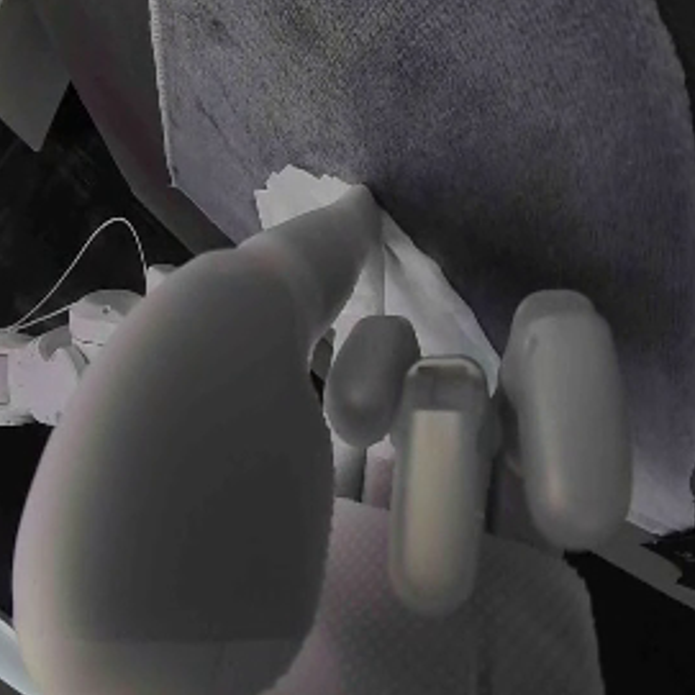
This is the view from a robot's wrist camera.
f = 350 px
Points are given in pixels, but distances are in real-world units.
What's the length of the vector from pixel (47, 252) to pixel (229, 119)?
127 cm.
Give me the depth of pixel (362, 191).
11 cm.
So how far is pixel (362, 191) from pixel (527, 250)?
6 cm.
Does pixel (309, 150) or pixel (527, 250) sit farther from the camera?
Pixel (309, 150).
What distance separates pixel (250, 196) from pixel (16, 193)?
136 cm.
